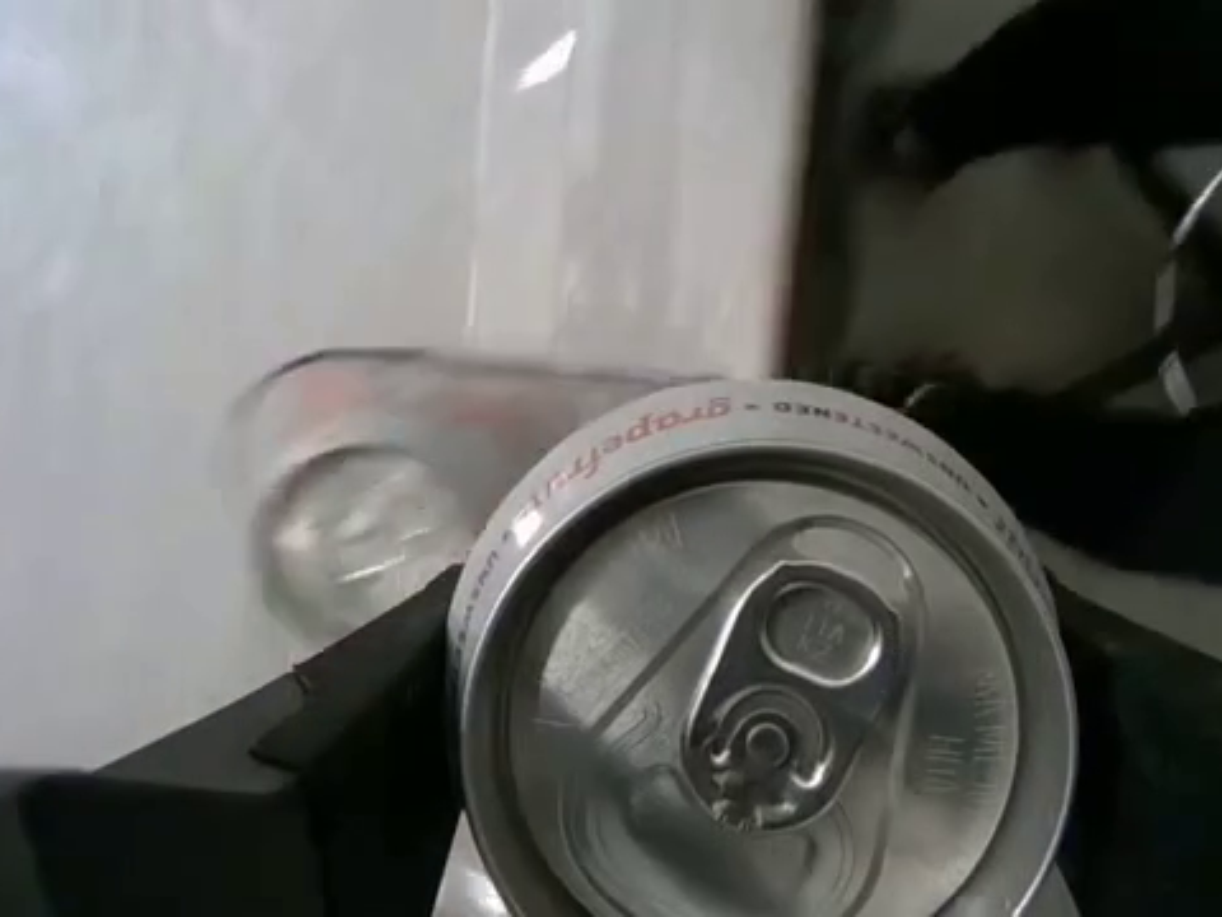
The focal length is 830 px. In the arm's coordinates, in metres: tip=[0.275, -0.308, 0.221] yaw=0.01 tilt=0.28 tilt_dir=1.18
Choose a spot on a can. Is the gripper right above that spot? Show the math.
Can: pixel (762, 689)
Where the gripper would land: (751, 610)
Gap right in the picture ≈ -0.004 m
Gap up in the picture ≈ 0.000 m
Picture right, in the arm's axes = (cos(yaw), sin(yaw)) = (cos(0.01), sin(0.01)) = (1.000, 0.010)
Picture up, in the arm's axes = (-sin(yaw), cos(yaw)) = (-0.010, 1.000)
Move = gap right * picture right + gap up * picture up = -0.004 * (1.000, 0.010) + 0.000 * (-0.010, 1.000) = (-0.004, 0.000) m
Target = tip + move = (0.275, -0.308) + (-0.004, 0.000) = (0.271, -0.308) m
Distance to move = sqrt((-0.004)^2 + 0.000^2) = 0.004 m
Lined up (within 0.02 m)? 0.004 < 0.02, so yes
